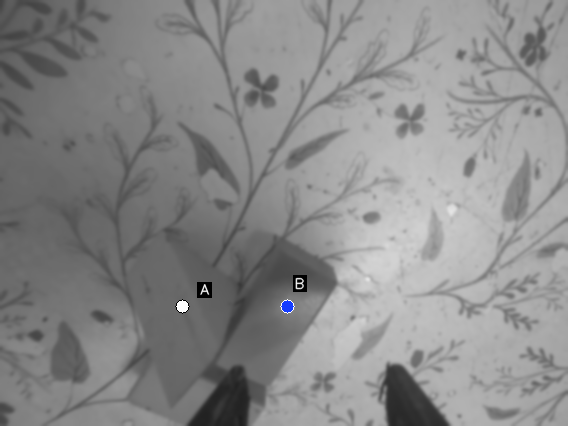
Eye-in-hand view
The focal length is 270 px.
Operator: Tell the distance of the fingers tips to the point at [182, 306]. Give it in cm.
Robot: 5.7 cm
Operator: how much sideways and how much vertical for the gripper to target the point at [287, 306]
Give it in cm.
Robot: left 1.4 cm and up 0.5 cm
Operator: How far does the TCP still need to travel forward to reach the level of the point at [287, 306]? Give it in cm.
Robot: 3.0 cm
